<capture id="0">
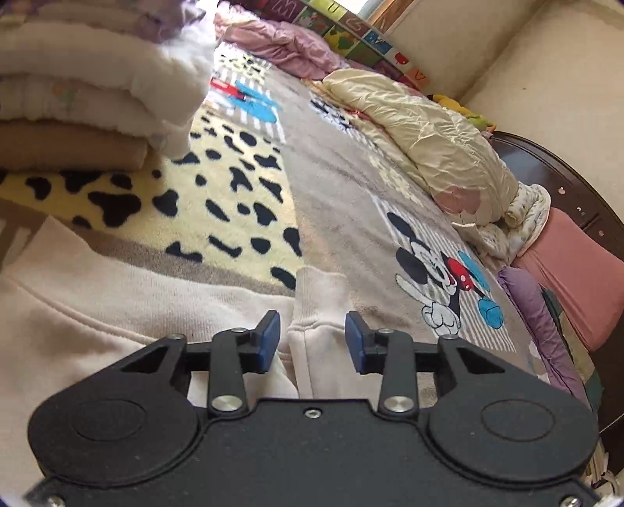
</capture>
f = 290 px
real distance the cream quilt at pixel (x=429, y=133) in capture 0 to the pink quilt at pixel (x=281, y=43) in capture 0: 64.4cm.
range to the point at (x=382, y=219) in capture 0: 45.1cm.
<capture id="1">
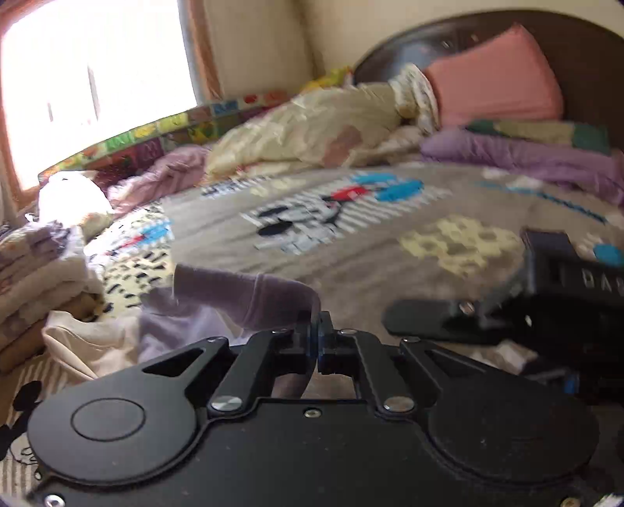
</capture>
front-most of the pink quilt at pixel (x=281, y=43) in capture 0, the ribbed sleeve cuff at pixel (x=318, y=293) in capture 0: The ribbed sleeve cuff.
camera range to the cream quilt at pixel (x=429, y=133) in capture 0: 78.2cm.
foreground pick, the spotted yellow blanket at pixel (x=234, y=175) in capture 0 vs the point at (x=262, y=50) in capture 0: The spotted yellow blanket at pixel (x=234, y=175) in capture 0.
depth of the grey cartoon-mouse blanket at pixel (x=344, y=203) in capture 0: 40.2cm.
